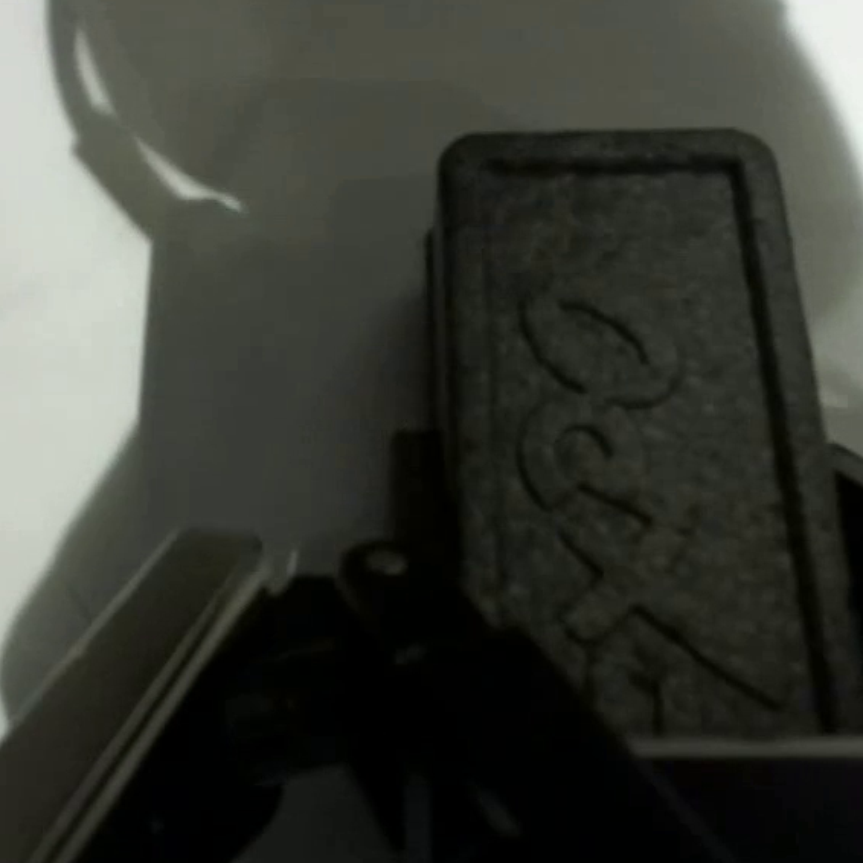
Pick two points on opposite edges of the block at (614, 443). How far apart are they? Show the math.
Physical size ≈ 4.9 cm
Edge pixels: (447, 474), (819, 407)
Size in pixels = √((819 - 447)² + (474 - 407)²) = 378 px
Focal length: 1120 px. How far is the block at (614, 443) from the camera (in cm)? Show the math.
Distance from the camera = focal length · physical size / size in pixels = 1120 · 4.9 / 378 = 14.5 cm
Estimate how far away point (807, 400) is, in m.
0.144
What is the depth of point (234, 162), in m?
0.214
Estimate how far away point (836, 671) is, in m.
0.128
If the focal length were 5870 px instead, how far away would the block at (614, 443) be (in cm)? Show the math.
Distance from the camera = focal length · physical size / size in pixels = 5870 · 4.9 / 378 = 76.1 cm
